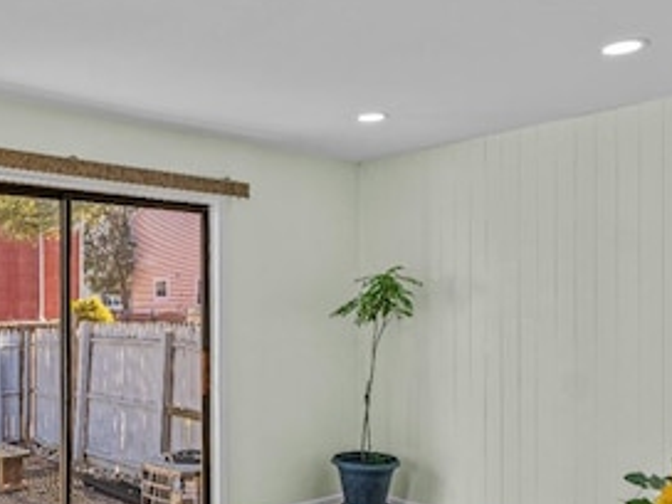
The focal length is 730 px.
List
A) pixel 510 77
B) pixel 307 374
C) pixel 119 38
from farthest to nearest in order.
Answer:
pixel 307 374, pixel 510 77, pixel 119 38

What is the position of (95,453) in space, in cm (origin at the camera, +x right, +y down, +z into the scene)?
(-133, 111, 379)

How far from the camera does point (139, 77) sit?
10.3 ft

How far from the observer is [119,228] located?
3.99 meters

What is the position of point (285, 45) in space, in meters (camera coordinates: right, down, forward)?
(-0.21, -0.78, 2.86)

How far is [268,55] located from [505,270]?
2056 millimetres

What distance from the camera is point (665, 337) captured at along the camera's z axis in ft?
12.2

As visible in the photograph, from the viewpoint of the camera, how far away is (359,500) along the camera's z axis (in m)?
4.50

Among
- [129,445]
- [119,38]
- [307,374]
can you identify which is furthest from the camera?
[307,374]

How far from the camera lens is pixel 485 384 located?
4.40m

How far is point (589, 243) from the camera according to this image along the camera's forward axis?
158 inches

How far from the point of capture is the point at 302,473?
471 centimetres

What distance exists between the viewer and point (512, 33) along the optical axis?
2.84 meters

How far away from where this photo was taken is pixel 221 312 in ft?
14.2

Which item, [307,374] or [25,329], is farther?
[307,374]

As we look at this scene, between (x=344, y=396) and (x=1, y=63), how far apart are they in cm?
310

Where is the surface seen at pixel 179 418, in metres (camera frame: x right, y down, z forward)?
(-0.95, 1.01, 4.22)

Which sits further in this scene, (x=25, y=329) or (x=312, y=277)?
(x=312, y=277)

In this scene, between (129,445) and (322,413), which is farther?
(322,413)

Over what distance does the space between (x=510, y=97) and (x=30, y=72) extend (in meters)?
2.21

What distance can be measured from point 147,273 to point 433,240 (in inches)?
71.2

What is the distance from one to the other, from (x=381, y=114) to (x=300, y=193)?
1.09m

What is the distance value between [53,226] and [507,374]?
105 inches
